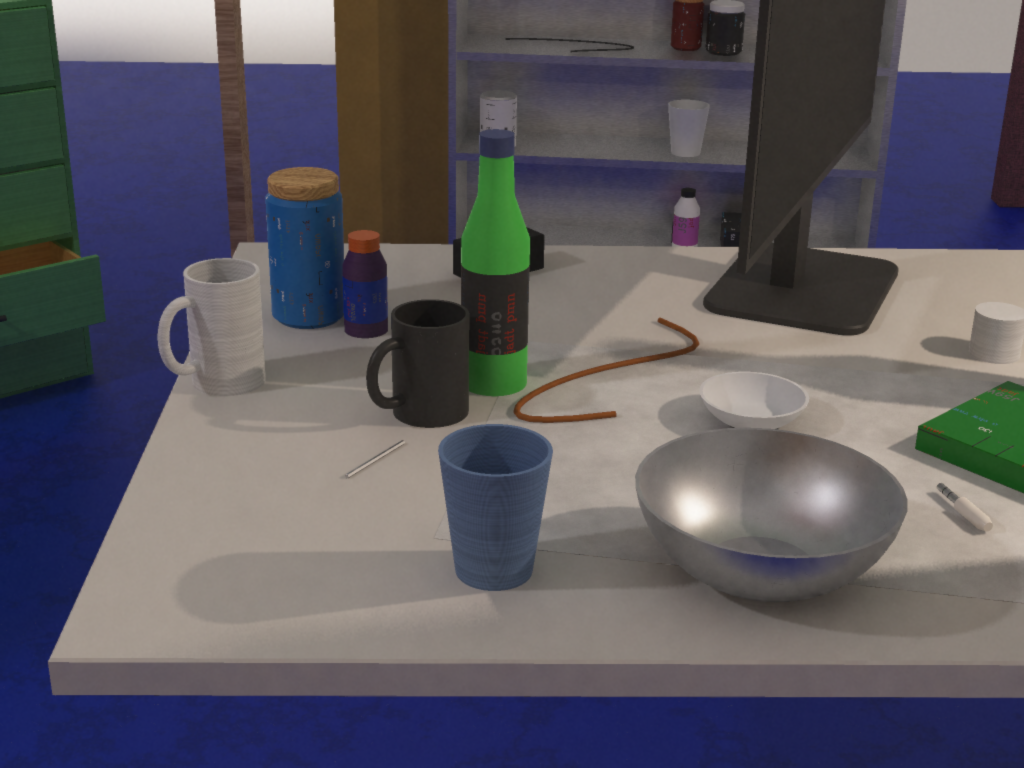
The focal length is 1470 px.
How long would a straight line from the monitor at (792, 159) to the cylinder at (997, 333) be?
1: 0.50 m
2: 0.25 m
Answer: 2
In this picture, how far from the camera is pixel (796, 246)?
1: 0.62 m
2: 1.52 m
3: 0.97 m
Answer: 2
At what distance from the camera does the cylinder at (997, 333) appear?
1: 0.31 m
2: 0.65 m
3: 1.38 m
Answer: 3
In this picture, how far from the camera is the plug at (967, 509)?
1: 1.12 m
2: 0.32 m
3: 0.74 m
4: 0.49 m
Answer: 1
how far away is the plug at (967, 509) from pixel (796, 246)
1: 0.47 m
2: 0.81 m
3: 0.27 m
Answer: 1
